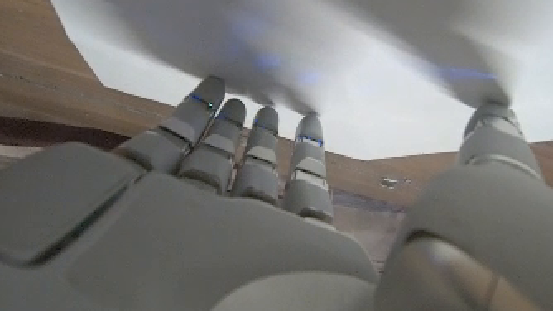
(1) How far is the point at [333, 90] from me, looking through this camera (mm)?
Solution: 168
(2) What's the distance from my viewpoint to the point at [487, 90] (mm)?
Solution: 128
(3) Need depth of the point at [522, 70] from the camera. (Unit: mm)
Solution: 108
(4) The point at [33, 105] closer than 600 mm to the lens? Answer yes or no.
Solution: Yes.
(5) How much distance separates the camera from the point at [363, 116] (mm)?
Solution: 197
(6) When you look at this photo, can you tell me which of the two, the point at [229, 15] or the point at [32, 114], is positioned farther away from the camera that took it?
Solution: point at [32, 114]
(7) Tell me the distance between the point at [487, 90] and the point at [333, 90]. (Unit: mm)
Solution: 65
